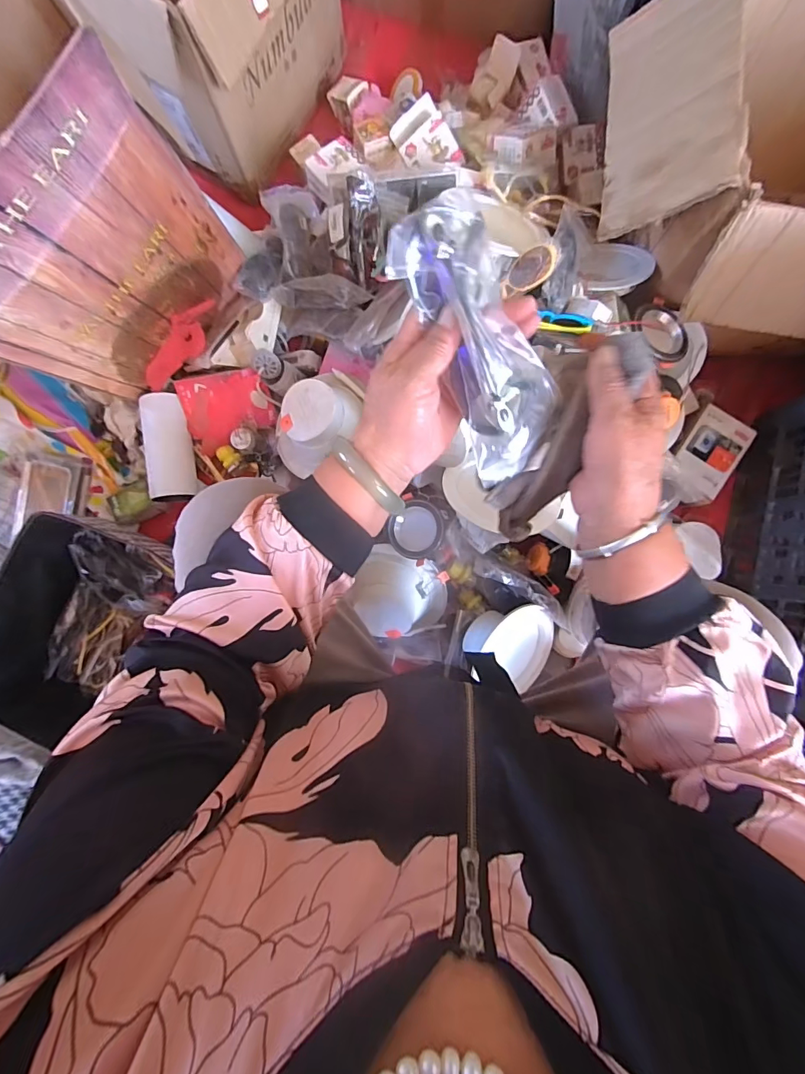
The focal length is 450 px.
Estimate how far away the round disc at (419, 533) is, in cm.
71.1
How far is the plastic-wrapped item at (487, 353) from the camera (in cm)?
29.8
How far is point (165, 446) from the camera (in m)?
0.743
